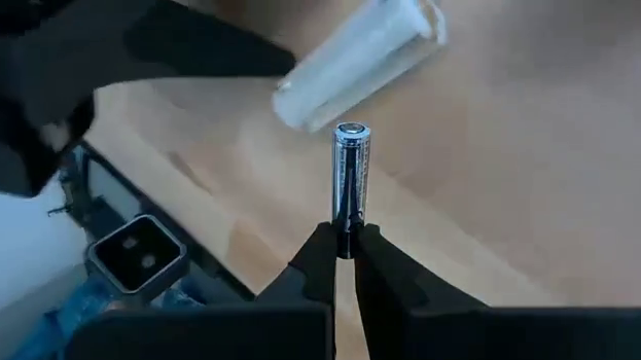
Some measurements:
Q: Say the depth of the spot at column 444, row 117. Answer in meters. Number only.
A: 0.103
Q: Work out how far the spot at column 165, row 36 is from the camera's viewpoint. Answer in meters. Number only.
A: 0.103
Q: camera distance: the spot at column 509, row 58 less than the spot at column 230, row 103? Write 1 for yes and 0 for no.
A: 1
